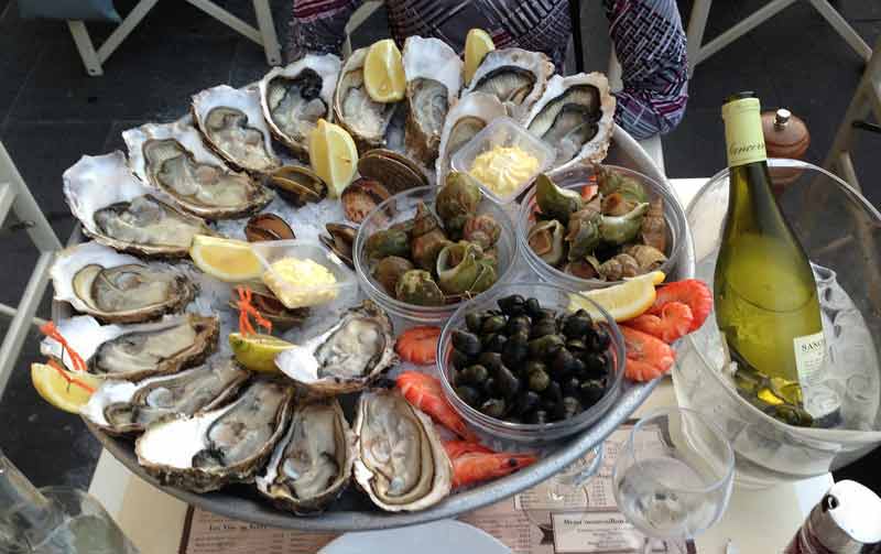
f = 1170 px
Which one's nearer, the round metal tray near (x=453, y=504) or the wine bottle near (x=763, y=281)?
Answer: round metal tray
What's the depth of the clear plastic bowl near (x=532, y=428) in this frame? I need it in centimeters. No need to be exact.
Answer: 73
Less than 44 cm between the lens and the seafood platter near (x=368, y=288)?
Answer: No.
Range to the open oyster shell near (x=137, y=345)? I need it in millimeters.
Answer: 821
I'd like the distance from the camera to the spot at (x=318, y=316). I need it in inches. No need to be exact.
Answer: 32
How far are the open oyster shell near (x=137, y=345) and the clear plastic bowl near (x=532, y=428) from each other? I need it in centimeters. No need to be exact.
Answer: 29
